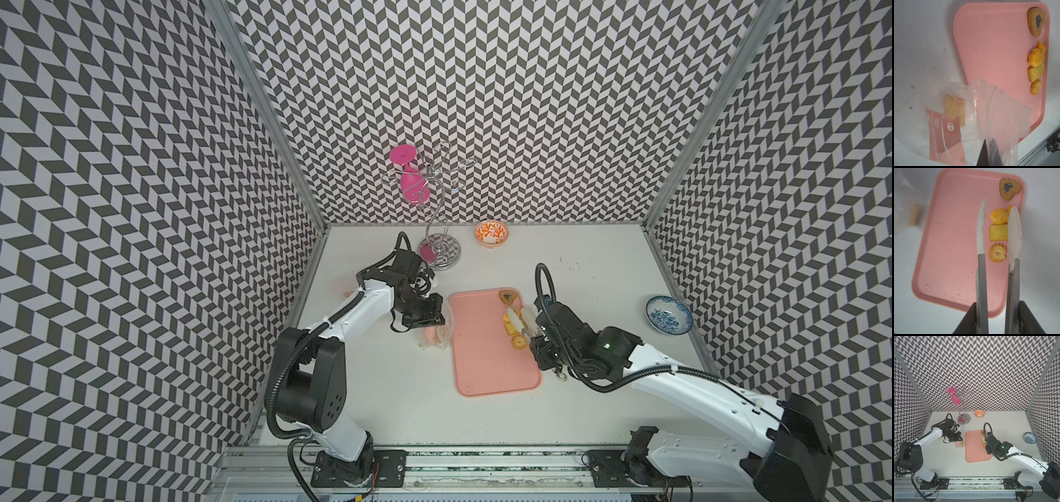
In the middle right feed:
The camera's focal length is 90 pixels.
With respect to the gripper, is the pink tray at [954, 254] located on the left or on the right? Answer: left
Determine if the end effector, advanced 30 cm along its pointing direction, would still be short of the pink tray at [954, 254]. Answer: No.
